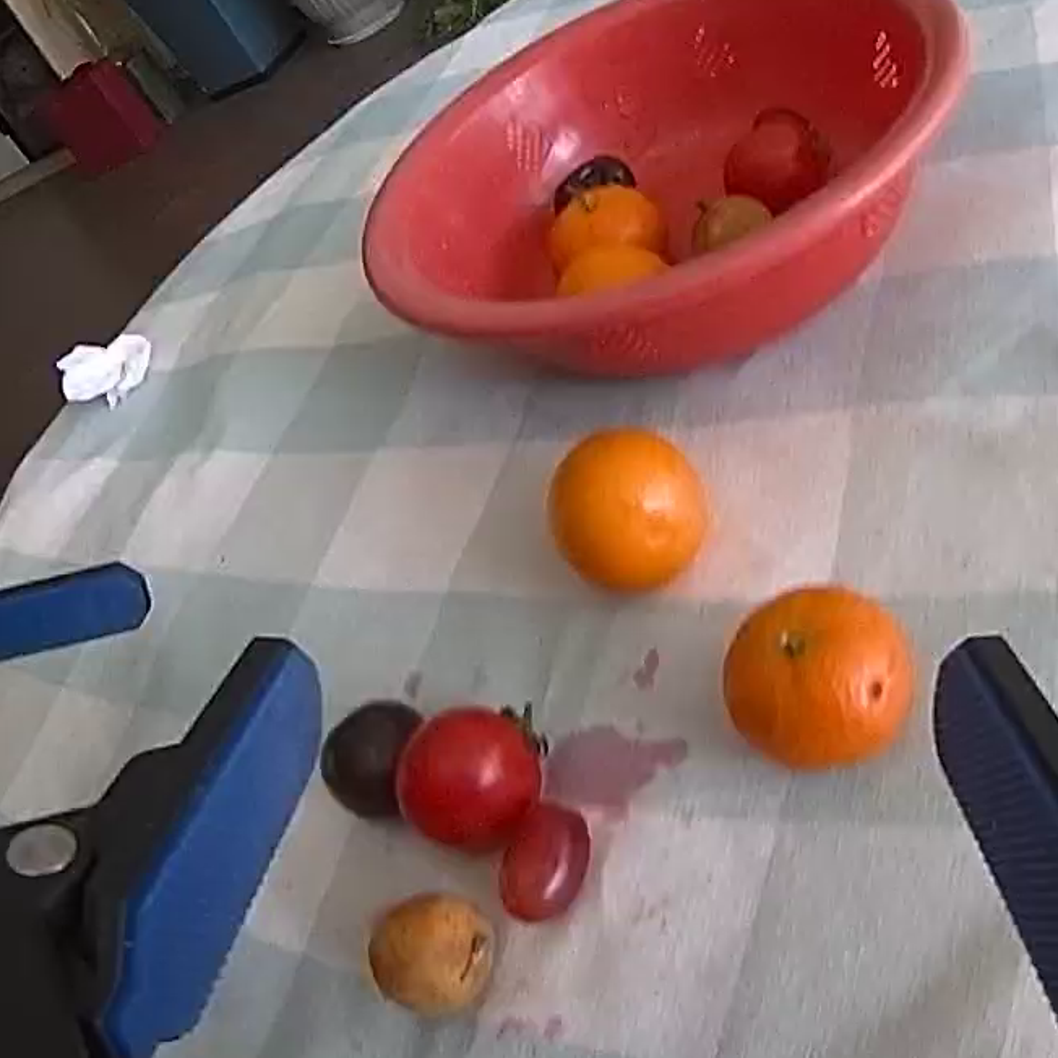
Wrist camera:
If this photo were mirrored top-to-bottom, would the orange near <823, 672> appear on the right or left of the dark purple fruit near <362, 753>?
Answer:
Right
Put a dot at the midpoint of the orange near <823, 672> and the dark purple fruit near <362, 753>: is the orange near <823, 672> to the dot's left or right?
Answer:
Right
